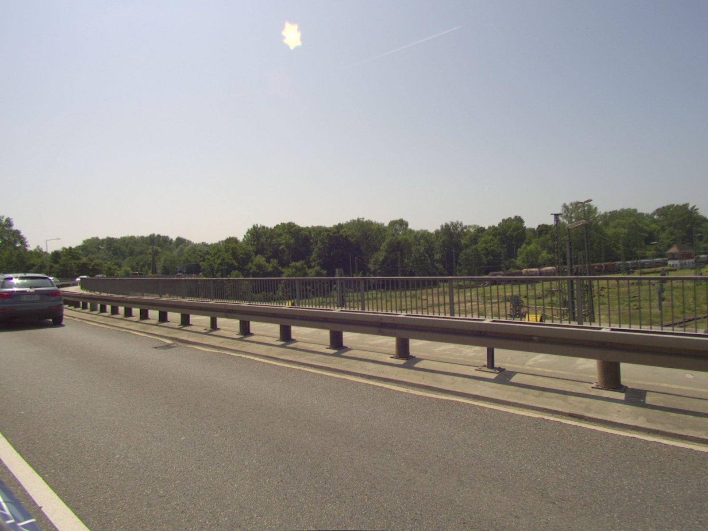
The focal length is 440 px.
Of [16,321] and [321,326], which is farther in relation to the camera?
[16,321]

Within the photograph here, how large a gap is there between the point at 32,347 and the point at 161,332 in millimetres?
2658

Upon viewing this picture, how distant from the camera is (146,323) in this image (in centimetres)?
1265

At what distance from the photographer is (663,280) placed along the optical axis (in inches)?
264

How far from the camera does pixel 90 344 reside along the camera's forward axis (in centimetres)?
993

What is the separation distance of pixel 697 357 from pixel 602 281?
3259 mm

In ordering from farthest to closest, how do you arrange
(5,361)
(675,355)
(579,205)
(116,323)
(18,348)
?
1. (579,205)
2. (116,323)
3. (18,348)
4. (5,361)
5. (675,355)

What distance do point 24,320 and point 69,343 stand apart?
7.76 feet

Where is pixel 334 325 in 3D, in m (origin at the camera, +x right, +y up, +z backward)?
(-0.32, -0.94, -7.03)

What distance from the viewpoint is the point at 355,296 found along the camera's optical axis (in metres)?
10.5

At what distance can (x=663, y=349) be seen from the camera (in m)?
4.26

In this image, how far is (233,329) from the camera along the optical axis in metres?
10.6

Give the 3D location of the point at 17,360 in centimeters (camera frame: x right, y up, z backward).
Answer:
(-625, -171, -799)

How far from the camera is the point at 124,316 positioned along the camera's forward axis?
15.5 metres

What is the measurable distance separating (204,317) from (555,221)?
57721mm

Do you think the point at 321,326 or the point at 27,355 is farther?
the point at 27,355

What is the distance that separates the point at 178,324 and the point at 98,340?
2175 millimetres

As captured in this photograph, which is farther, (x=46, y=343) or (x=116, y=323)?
(x=116, y=323)

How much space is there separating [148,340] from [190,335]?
101 cm

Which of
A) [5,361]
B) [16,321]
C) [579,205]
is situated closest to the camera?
[5,361]

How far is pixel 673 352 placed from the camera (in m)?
4.22

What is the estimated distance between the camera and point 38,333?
39.6ft

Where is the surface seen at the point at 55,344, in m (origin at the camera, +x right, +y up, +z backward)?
(-6.92, -1.78, -10.02)
